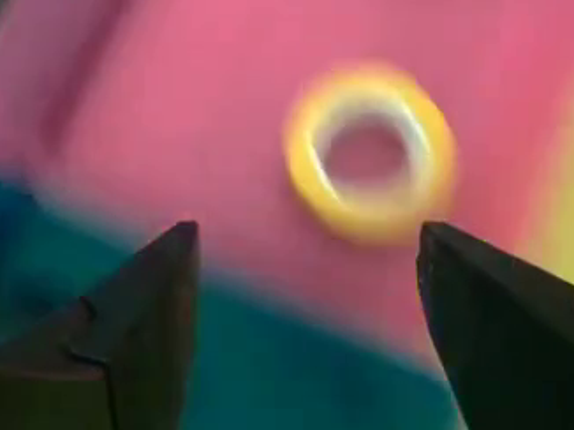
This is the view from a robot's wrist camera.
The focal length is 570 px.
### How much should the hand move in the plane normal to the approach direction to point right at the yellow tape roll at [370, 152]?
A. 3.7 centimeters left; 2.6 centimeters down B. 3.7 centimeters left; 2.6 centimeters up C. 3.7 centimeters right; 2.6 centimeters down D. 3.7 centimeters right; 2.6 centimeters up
C.

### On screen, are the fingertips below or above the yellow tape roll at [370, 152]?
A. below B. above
A.

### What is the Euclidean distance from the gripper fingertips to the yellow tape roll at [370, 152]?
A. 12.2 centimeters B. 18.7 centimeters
A.

